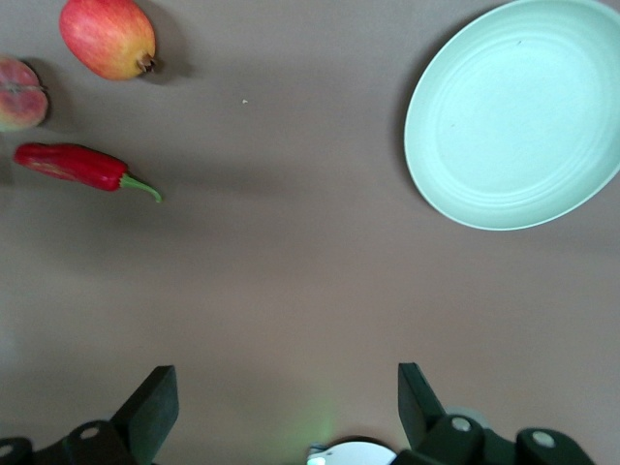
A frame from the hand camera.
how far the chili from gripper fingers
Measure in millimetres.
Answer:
395 mm
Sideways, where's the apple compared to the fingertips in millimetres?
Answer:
Left 170 mm
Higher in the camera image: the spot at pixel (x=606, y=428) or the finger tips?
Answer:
The finger tips
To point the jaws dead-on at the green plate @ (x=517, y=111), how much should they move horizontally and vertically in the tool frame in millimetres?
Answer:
Right 221 mm, up 158 mm
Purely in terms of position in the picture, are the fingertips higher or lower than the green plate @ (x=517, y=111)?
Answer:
Lower
